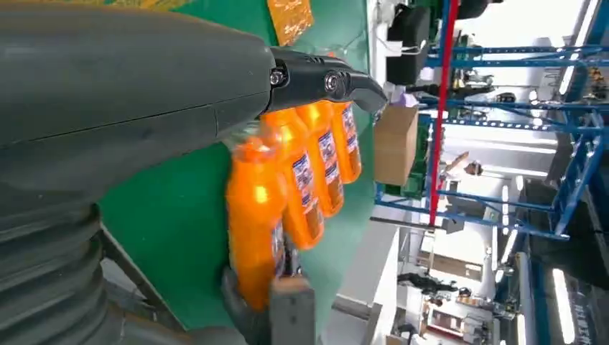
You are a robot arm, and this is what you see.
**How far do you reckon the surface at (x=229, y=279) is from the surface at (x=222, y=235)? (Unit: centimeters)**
6.0 cm

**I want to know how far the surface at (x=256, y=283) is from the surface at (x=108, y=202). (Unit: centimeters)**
20.2 cm

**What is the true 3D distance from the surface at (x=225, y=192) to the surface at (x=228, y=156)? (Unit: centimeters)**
4.8 cm

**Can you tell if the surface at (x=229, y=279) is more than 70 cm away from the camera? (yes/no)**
no

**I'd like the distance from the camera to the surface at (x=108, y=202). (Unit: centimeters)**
27.6 cm

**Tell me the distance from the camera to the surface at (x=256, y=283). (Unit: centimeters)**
39.6 cm

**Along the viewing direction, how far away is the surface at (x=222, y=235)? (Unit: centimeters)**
42.2 cm

